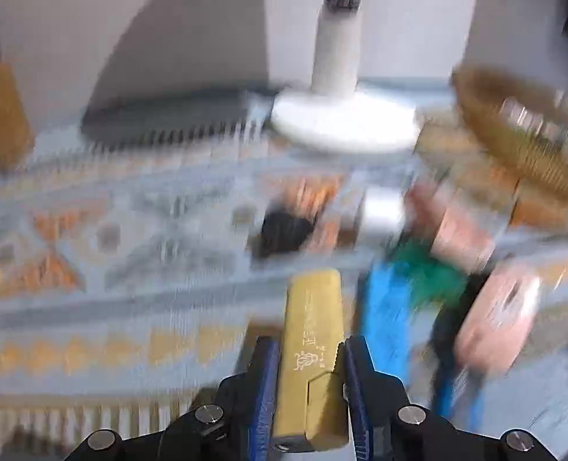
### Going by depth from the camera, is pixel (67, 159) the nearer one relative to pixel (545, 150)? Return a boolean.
False

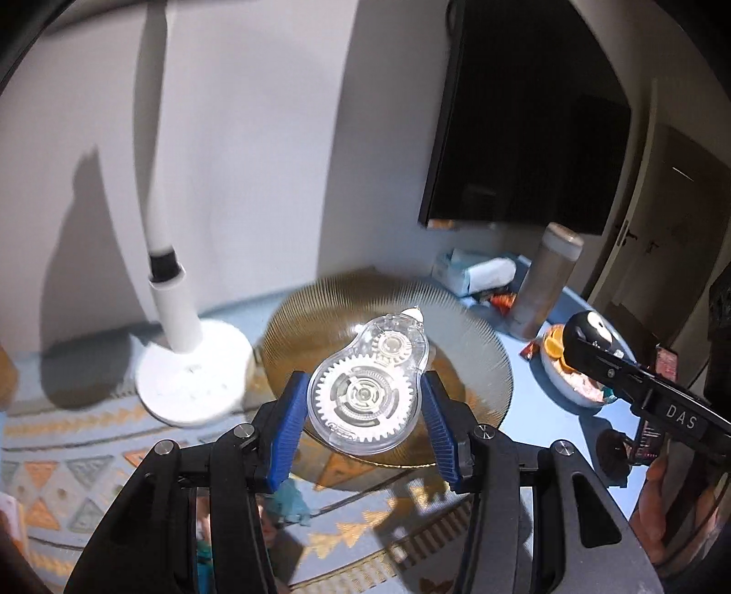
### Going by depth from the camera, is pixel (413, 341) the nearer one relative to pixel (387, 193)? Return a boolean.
True

